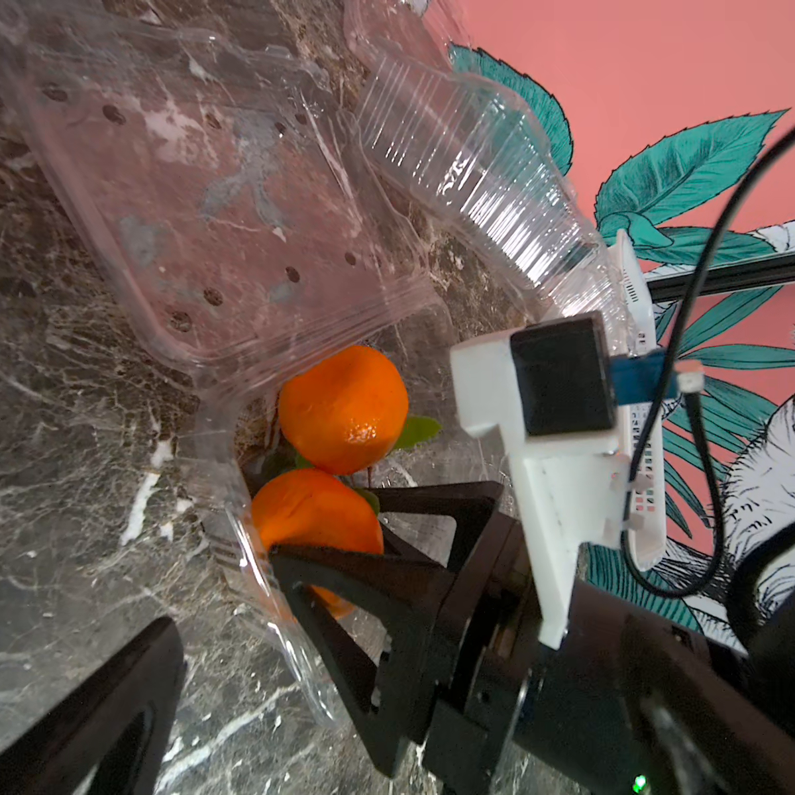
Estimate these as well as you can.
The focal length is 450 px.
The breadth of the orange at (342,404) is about 5.4 cm.
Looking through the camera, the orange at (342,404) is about 18.4 cm away.
